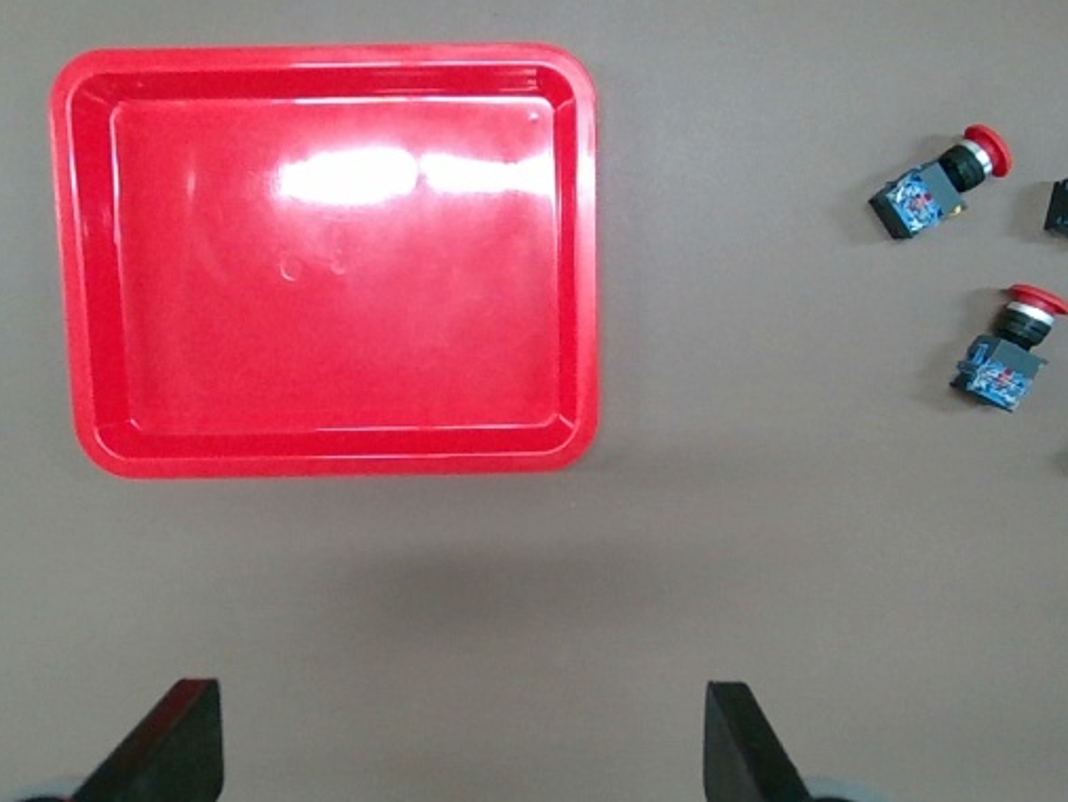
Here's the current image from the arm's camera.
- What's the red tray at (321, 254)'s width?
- 0.330 metres.
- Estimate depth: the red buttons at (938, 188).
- 0.508 metres.
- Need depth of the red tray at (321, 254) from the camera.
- 0.528 metres.
